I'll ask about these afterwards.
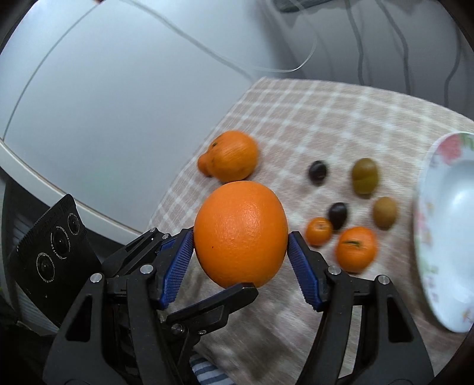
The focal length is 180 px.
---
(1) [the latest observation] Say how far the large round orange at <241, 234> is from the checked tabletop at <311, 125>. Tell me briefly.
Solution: Roughly 0.198 metres.
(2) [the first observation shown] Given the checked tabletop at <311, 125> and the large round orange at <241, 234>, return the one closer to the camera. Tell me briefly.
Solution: the large round orange
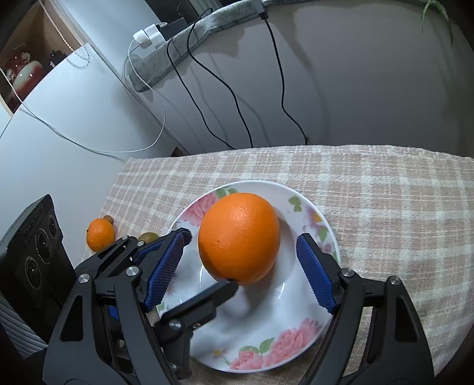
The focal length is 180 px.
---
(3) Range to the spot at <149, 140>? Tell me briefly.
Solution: Estimated at 0.539 metres.
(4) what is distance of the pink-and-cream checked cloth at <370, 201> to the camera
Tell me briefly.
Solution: Roughly 0.144 metres from the viewpoint.
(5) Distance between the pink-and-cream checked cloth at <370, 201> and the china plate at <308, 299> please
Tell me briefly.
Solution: approx 0.109 metres
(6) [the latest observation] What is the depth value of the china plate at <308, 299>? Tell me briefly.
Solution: 0.110 metres, roughly.
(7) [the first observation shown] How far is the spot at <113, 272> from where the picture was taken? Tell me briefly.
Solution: Looks like 0.118 metres.
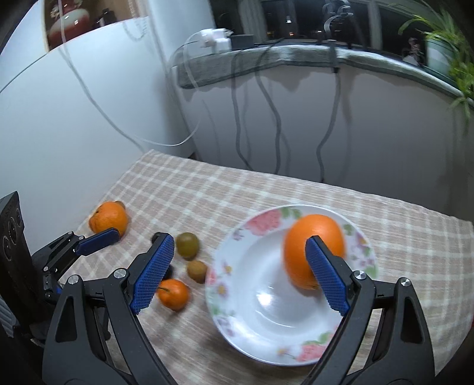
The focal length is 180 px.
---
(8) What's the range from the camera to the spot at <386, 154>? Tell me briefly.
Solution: Maybe 0.326 metres.
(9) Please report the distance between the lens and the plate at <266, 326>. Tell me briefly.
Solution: Roughly 0.142 metres from the viewpoint.
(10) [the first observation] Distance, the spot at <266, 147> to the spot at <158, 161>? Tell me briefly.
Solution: About 0.212 metres apart.
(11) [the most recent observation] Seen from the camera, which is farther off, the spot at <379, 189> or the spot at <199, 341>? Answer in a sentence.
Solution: The farther one is the spot at <379, 189>.
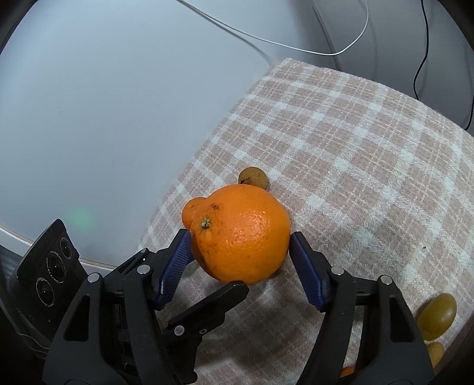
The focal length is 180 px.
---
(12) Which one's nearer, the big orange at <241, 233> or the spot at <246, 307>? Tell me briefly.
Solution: Closer: the big orange at <241, 233>
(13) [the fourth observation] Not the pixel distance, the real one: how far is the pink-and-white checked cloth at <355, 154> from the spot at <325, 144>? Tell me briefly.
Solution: 0.029 metres
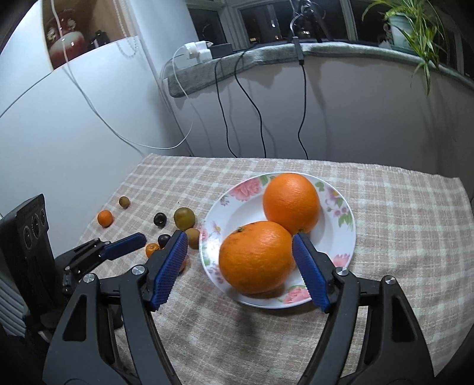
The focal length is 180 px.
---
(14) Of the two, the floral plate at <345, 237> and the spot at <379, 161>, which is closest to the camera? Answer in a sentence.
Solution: That would be the floral plate at <345, 237>.
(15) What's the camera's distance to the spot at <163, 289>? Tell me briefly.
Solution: Depth: 0.069 metres.
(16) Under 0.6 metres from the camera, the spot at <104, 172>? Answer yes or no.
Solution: Yes
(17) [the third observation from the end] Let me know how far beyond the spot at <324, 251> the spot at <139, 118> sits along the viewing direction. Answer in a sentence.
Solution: It's 0.333 metres farther away.
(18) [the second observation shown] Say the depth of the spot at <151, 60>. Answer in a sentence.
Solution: The camera is 0.329 metres from the spot at <151, 60>.
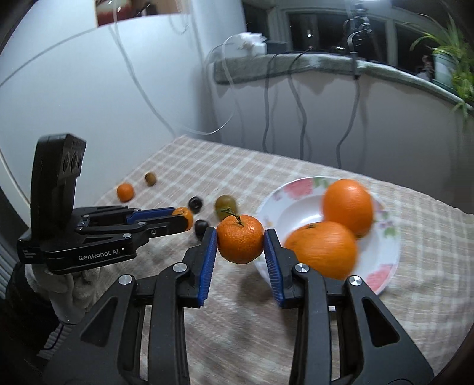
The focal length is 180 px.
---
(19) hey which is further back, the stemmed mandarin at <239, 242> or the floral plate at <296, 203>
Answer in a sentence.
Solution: The more distant is the floral plate.
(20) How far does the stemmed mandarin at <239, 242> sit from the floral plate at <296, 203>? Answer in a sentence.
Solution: It's about 0.140 metres.
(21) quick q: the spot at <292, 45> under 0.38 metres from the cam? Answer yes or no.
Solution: No
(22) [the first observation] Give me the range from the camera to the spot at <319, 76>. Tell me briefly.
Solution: Looks like 0.430 metres.
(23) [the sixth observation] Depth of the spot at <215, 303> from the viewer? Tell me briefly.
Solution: 0.165 metres or so.
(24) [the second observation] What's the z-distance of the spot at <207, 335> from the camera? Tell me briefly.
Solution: 0.125 metres or so.
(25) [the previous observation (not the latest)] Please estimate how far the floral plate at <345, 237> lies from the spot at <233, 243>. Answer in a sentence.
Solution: That's roughly 0.118 metres.
